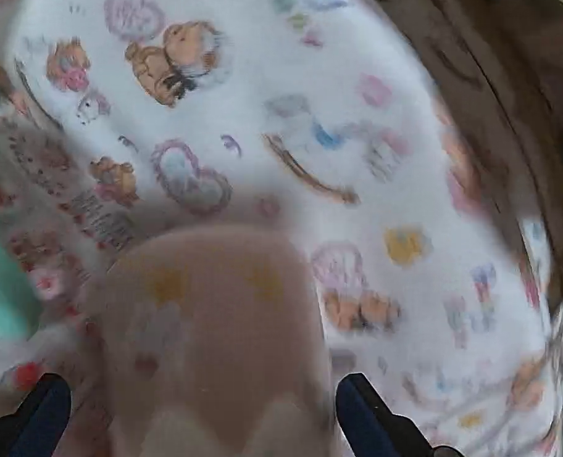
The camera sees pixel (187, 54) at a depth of 11.9cm.
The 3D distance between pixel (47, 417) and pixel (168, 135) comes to 10.9cm.
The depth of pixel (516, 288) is 13.5cm.
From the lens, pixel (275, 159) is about 13.7cm away.
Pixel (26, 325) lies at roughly 9.9cm from the camera.
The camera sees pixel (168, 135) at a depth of 14.1cm.
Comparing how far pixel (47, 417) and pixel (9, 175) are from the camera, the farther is pixel (9, 175).
